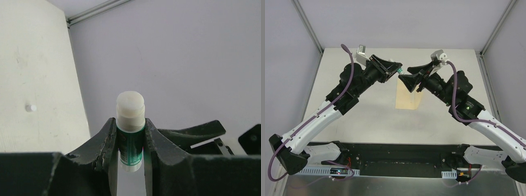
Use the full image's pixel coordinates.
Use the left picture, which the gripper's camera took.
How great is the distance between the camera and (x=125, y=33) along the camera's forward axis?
2.569 feet

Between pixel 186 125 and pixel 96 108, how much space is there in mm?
406

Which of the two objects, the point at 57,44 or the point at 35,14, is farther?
the point at 57,44

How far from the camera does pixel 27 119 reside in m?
0.513

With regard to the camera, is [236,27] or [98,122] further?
[98,122]

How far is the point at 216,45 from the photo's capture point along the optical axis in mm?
673

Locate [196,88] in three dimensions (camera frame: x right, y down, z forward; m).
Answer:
(0.264, -0.039, 0.699)

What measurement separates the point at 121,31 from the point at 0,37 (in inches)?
17.92

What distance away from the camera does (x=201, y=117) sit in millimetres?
694

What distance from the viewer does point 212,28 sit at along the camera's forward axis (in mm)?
675

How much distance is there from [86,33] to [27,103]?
0.461 metres

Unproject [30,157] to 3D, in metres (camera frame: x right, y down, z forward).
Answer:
(-0.019, 0.011, 0.033)

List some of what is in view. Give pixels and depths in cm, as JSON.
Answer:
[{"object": "small white cap", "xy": [31, 107], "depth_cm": 52.7}, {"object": "white-green glue tube", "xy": [131, 135], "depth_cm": 11.9}]

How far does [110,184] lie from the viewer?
0.091 metres

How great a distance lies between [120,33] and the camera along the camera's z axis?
790 mm

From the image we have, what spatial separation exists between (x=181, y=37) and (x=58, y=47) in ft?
1.633

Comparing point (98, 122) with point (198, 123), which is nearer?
point (198, 123)

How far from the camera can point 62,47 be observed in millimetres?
746
